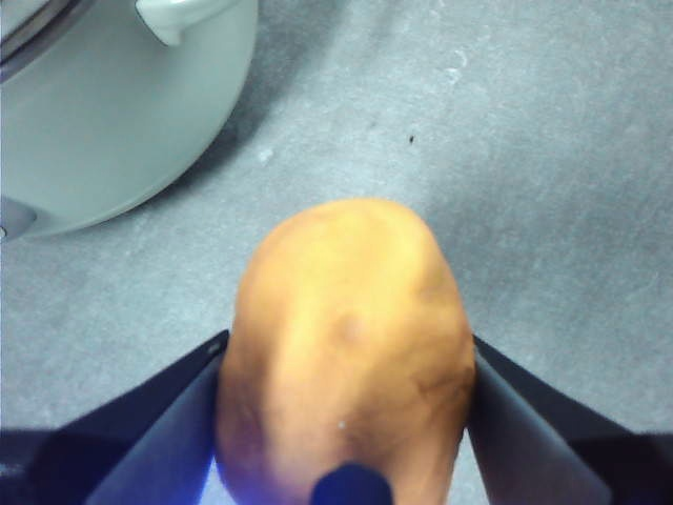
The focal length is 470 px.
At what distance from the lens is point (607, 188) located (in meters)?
0.265

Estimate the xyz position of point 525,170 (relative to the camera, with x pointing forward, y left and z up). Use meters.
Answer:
(0.270, -0.102, 0.045)

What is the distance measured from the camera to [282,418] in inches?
3.34

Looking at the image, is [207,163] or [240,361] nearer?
[240,361]

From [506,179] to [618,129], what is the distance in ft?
0.229

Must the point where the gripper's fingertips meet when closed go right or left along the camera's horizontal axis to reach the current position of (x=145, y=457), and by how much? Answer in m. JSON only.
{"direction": "left", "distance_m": 0.034}

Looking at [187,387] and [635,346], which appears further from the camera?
[635,346]

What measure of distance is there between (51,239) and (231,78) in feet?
0.482

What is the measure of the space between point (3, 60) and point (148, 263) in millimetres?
144

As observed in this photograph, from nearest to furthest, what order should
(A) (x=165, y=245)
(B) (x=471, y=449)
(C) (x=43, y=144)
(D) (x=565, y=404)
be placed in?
(D) (x=565, y=404) → (C) (x=43, y=144) → (B) (x=471, y=449) → (A) (x=165, y=245)

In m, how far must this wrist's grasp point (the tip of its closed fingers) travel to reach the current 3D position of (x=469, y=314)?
0.142

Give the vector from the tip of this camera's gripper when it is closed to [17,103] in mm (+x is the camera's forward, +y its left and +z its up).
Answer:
(23, 108, 75)

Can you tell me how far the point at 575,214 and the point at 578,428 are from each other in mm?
208

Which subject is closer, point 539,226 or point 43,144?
point 43,144

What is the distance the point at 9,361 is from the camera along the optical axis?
269 mm

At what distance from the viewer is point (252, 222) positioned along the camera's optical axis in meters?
0.275

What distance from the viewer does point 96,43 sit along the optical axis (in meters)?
0.161

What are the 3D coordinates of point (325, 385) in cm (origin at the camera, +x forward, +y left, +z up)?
(8.4, 0.3, -2.4)

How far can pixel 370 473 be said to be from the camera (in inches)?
3.10

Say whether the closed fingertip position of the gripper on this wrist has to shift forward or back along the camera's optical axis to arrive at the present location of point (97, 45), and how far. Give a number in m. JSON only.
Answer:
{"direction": "forward", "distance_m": 0.028}

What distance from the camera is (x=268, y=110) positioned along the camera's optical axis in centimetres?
28.6

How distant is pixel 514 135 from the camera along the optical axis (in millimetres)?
274

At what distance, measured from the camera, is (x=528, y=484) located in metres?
0.091

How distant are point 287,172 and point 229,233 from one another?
4.9cm

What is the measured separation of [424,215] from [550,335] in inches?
3.67

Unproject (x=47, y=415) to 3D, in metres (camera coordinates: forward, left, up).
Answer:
(0.262, 0.164, -0.091)

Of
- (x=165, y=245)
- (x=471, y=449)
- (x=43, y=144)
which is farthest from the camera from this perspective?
(x=165, y=245)
